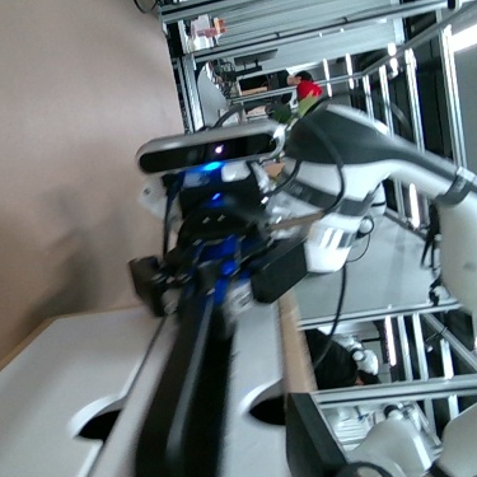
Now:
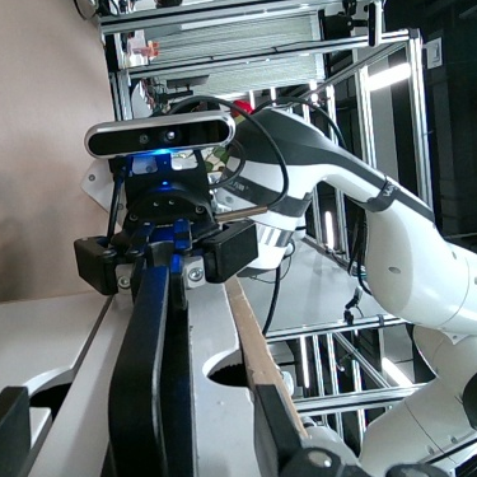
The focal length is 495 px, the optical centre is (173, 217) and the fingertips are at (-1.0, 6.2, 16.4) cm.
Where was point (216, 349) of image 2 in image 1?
[261, 377]
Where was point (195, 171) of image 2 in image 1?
[245, 181]
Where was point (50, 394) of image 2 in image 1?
[101, 422]
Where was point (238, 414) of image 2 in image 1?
[271, 460]
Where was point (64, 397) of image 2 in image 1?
[112, 427]
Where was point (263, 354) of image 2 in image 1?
[306, 380]
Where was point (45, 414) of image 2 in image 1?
[94, 446]
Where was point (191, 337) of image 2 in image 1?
[235, 366]
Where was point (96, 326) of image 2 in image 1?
[150, 346]
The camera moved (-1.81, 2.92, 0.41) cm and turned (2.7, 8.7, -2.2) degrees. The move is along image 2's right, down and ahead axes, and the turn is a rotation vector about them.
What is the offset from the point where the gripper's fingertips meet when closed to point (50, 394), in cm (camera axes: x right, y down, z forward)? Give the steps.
Same point in image 1: (101, 422)
Lens distortion: small
Corrected for the turn = (101, 422) rotated by (-2.7, -8.7, 2.2) degrees = (11, 453)
Disparity in y = 453 - 394 = 59 px
Pixels from centre = 453 - 217 = 236 px
Depth = (focal length · move down - pixels from centre · move ahead) / disparity = (495 · 2.92 - 236 · 0.41) / 59 = (1445.4 - 96.76) / 59 = 1348.64 / 59 = 22.9 cm
Right of the camera = (x - centre x) · depth / focal length = (50 - 173) · 22.9 / 495 = -5.7 cm
Down from the camera = (y - centre y) · depth / focal length = (394 - 217) · 22.9 / 495 = 8.2 cm
Offset = (right, down, depth) - fingertips = (-5.7, 8.2, 22.9) - (-1.0, 6.2, 16.4) = (-4.7, 2.0, 6.5) cm
Is that point where the fingertips would close? no
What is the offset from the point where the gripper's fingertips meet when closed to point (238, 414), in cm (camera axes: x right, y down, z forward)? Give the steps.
Same point in image 1: (271, 460)
Lens distortion: small
Corrected for the turn = (271, 460) rotated by (-2.7, -8.7, 2.2) degrees = (186, 487)
Disparity in y = 487 - 414 = 73 px
Pixels from centre = 487 - 217 = 270 px
Depth = (focal length · move down - pixels from centre · move ahead) / disparity = (495 · 2.92 - 270 · 0.41) / 73 = (1445.4 - 110.7) / 73 = 1334.7 / 73 = 18.3 cm
Right of the camera = (x - centre x) · depth / focal length = (238 - 173) · 18.3 / 495 = 2.4 cm
Down from the camera = (y - centre y) · depth / focal length = (414 - 217) · 18.3 / 495 = 7.3 cm
Offset = (right, down, depth) - fingertips = (2.4, 7.3, 18.3) - (-1.0, 6.2, 16.4) = (3.4, 1.1, 1.9) cm
Is that point where the fingertips would close? no
